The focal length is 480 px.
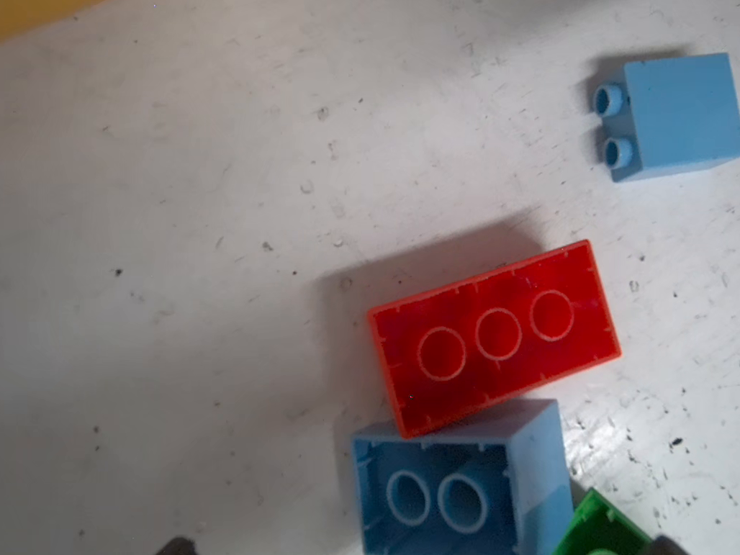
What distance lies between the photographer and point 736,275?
0.156 meters

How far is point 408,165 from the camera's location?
0.149m

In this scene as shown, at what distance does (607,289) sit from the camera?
15.2 centimetres

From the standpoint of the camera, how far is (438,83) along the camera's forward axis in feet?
0.499

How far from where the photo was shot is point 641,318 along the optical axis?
152 mm

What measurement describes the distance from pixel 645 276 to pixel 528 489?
84 mm

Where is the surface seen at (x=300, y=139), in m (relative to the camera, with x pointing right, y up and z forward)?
(-0.020, 0.038, 0.147)

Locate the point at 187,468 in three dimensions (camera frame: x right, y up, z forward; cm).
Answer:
(-4.9, -4.9, 13.7)

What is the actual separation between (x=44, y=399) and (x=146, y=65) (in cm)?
8.9

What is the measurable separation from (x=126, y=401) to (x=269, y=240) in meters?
0.055

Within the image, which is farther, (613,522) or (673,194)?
(673,194)

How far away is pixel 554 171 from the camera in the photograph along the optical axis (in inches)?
6.04

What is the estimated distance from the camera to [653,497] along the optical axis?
14.8 cm

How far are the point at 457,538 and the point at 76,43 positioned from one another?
161mm

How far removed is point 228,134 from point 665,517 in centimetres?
17.5

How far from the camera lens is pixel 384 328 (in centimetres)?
12.4

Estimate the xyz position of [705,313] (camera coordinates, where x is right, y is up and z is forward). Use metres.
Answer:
(0.115, -0.011, 0.154)

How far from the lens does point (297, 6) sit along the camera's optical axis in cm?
14.9
